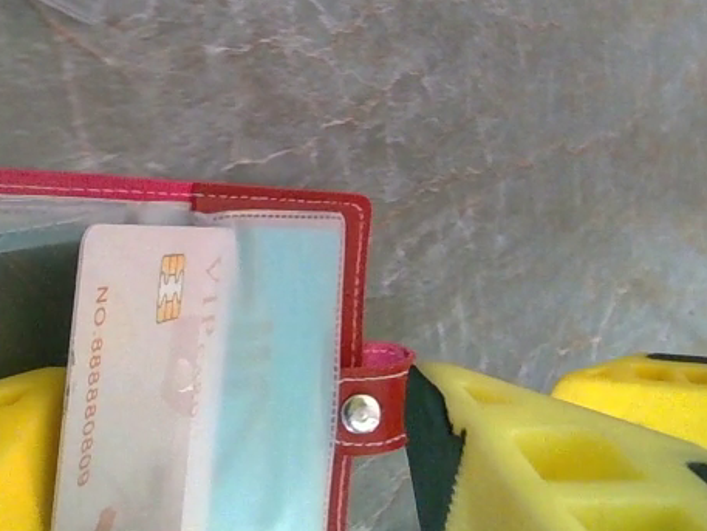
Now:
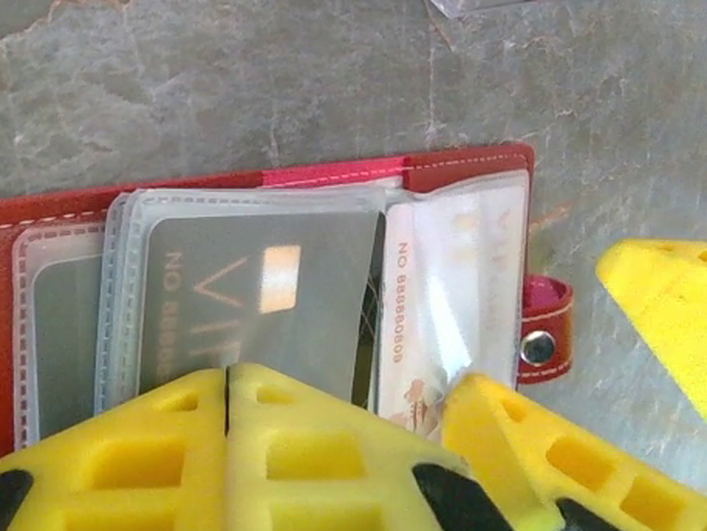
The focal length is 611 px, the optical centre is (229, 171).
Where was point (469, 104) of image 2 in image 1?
[156, 126]
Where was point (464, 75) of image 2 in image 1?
[138, 91]
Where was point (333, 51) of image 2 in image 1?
out of view
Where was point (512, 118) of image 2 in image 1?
[243, 136]
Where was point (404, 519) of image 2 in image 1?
on the gripper
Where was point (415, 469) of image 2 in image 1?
on the gripper
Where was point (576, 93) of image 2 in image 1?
[351, 98]
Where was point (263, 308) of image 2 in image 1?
moved
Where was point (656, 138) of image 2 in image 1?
[498, 138]
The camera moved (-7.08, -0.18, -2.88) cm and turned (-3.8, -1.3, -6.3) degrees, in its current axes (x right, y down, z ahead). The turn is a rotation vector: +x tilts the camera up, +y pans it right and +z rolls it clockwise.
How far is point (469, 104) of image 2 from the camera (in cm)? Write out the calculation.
Match in image 1: (156, 126)
Lens distortion: small
With the camera's turn undone = (156, 126) rotated by (3.8, 1.3, 6.3) degrees = (177, 78)
Parallax in x = 177 - 469 = -292 px
Pixels from centre = 177 - 229 = -52 px
Depth = (focal length * move right - pixels from centre * move ahead) / parallax = (611 * (-7.08) - (-52) * (-2.88)) / (-292) = (-4325.88 - 149.76) / (-292) = -4475.64 / (-292) = 15.3 cm
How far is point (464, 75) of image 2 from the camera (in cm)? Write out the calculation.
Match in image 1: (138, 91)
Lens distortion: small
With the camera's turn undone = (138, 91) rotated by (3.8, 1.3, 6.3) degrees = (163, 41)
Parallax in x = 163 - 464 = -301 px
Pixels from centre = 163 - 229 = -66 px
Depth = (focal length * move right - pixels from centre * move ahead) / parallax = (611 * (-7.08) - (-66) * (-2.88)) / (-301) = (-4325.88 - 190.08) / (-301) = -4515.96 / (-301) = 15.0 cm
